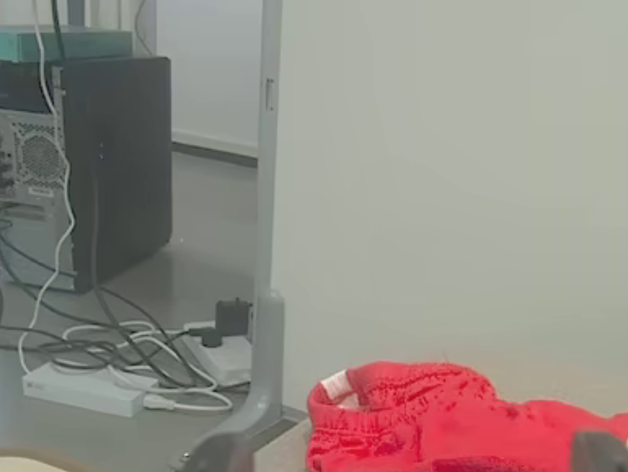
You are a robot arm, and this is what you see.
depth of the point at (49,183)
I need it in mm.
The point at (49,183) sits 1662 mm from the camera.
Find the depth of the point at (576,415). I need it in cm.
The distance from the camera to the point at (576,415) is 34.5 cm.
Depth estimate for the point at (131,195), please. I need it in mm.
Along the camera's viewing axis, the point at (131,195) is 1962 mm out.
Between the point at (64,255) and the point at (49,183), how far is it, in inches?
A string stretched from the point at (49,183) to the point at (64,255) would measure 5.5 in.
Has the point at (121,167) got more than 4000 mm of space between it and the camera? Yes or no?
no
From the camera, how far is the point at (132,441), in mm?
The camera is separated from the point at (132,441) by 1179 mm.
